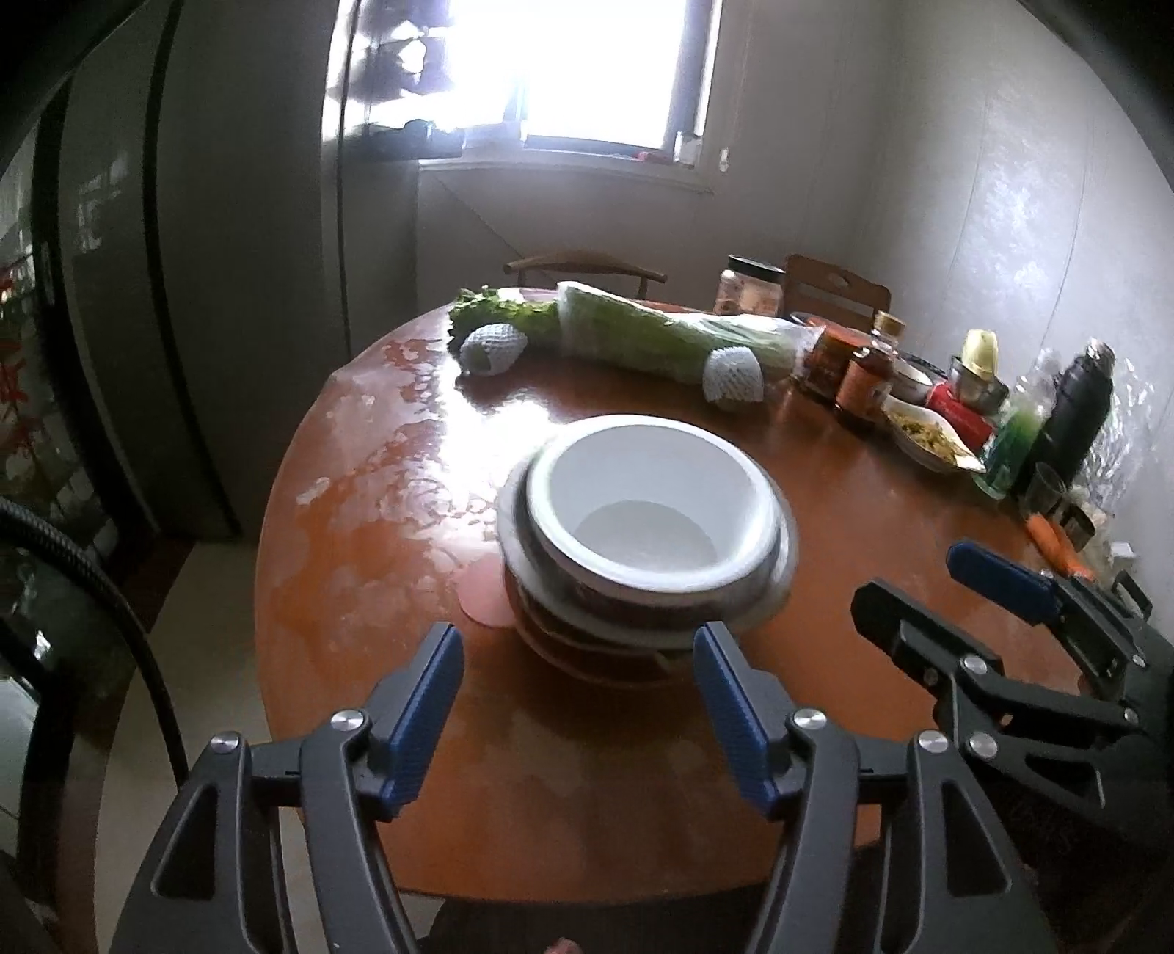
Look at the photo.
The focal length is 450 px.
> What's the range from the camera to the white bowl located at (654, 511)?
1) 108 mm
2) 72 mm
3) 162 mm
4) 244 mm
4
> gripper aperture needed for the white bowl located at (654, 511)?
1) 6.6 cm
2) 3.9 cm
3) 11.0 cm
3
